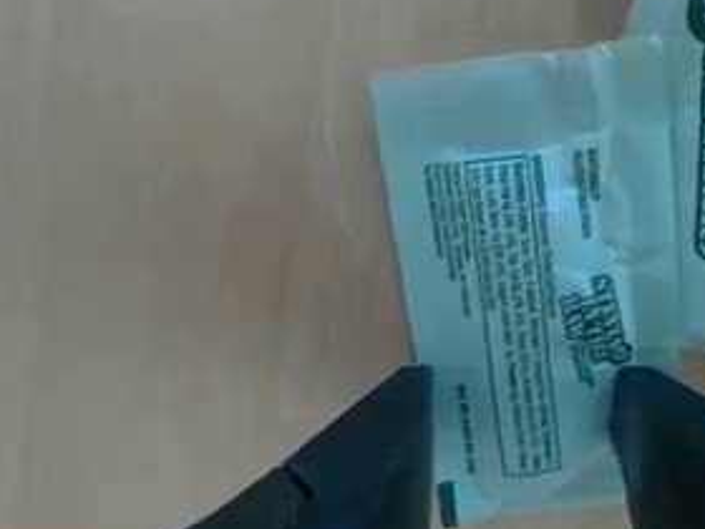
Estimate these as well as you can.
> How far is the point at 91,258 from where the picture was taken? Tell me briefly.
9.8 cm or so.
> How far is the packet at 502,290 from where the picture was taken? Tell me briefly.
9.1 cm or so.
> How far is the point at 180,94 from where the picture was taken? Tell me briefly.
9.0 cm or so.
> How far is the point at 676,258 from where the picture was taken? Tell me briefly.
8.7 cm or so.
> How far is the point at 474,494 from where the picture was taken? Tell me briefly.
10.0 cm or so.
